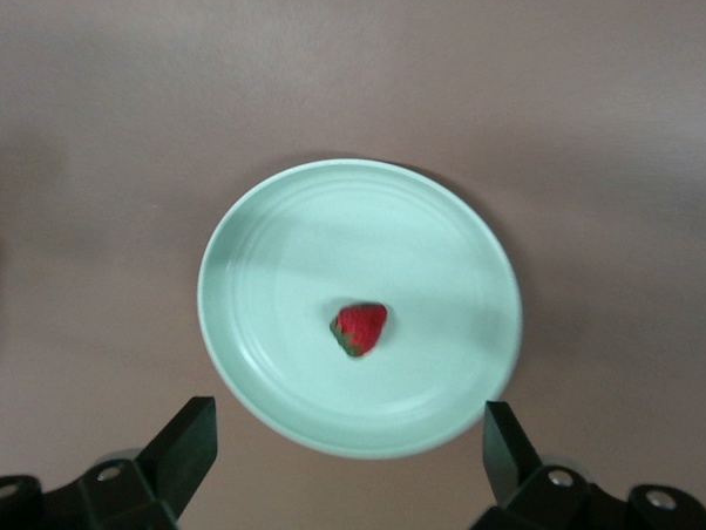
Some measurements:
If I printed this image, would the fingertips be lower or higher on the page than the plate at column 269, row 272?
lower

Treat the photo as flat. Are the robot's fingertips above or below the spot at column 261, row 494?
above

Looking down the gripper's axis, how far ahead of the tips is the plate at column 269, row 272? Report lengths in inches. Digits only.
5.5

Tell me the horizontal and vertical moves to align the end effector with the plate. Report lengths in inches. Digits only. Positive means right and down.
[-2.5, -1.5]

